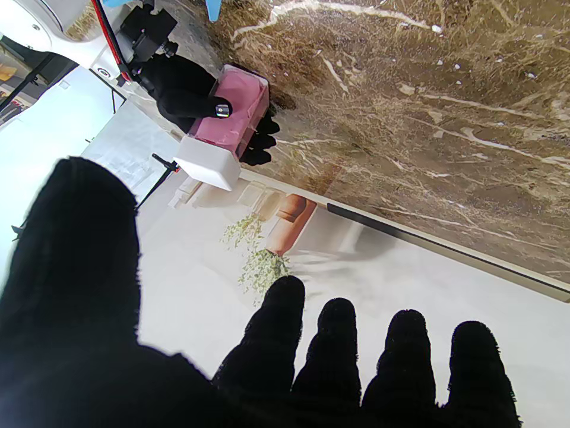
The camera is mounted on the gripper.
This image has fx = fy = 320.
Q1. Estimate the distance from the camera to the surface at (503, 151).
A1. 10.4 in

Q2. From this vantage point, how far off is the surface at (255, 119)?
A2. 15.7 in

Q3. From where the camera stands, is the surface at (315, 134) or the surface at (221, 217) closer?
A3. The surface at (315, 134)

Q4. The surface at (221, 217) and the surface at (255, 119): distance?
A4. 23.5 in

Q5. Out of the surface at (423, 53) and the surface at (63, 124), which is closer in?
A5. The surface at (423, 53)

